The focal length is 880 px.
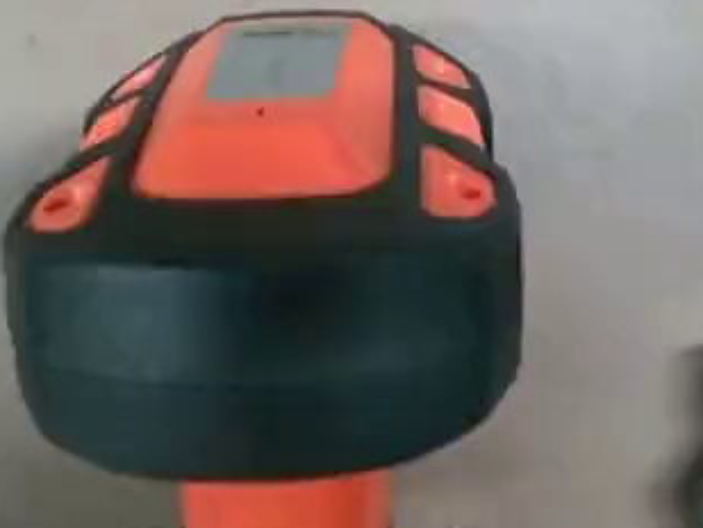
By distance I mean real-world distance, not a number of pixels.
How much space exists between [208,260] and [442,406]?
0.088ft

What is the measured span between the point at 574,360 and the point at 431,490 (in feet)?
0.168

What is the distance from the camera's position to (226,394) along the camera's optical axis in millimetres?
82

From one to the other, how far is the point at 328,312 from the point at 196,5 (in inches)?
5.93

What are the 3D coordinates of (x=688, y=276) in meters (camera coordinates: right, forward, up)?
(0.085, 0.221, -0.003)

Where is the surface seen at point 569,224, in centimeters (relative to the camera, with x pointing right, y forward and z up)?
(5.4, 21.9, 1.0)

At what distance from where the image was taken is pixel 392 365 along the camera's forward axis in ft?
0.272

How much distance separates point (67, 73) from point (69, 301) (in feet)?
0.481

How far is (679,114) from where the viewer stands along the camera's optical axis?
213mm

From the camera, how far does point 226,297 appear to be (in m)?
0.081

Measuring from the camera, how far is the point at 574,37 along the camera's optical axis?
0.692 feet

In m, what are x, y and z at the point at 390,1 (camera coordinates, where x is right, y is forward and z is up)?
(0.009, 0.211, 0.062)

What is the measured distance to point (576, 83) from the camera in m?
0.213

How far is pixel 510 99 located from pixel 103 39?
0.325 feet

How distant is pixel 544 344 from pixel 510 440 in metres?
0.027

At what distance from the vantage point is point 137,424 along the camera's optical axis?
0.276ft

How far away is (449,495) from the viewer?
0.233 m

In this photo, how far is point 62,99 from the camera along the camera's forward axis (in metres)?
0.217
